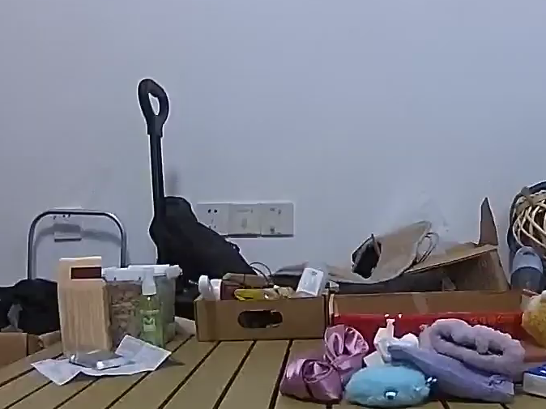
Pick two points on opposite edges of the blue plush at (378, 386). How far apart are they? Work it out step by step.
Actual size ~ 8.4 cm
Edge pixels: (346, 386), (428, 386)
Size in pixels = 428 - 346 = 82 px
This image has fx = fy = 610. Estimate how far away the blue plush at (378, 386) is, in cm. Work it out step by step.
Distance from the camera = focal length * actual size / size in pixels = 610 * 8.4 / 82 = 62.5 cm
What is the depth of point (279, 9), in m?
1.533
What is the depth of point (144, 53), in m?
1.517
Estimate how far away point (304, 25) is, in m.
1.541
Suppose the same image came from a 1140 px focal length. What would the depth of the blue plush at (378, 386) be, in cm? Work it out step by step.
Distance from the camera = focal length * actual size / size in pixels = 1140 * 8.4 / 82 = 116.8 cm
